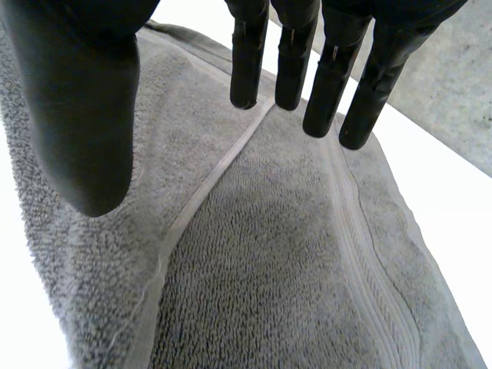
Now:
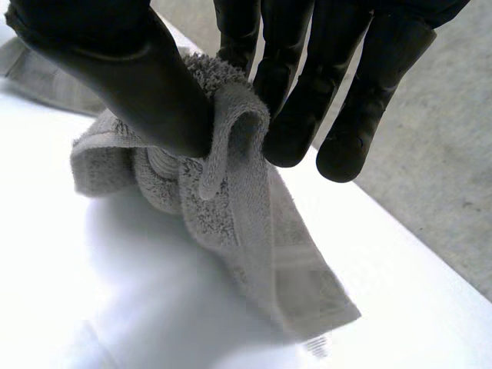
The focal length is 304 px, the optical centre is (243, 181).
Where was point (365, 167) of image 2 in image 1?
[487, 147]
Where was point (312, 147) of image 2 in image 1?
[420, 127]
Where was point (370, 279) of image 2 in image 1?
out of view
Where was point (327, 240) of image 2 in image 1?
[467, 213]
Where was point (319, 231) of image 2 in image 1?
[456, 204]
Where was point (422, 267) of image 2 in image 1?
out of view
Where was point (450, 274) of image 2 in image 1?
out of view
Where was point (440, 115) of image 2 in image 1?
out of view
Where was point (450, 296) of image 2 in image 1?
out of view
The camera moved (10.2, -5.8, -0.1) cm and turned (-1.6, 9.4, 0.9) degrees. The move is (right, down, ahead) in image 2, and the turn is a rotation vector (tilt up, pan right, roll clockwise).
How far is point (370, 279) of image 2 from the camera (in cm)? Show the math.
Match in image 1: out of view, so can't triangulate
Estimated depth ≈ 40.9 cm
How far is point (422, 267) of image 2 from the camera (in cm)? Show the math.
Match in image 1: out of view, so can't triangulate
Estimated depth ≈ 50.8 cm
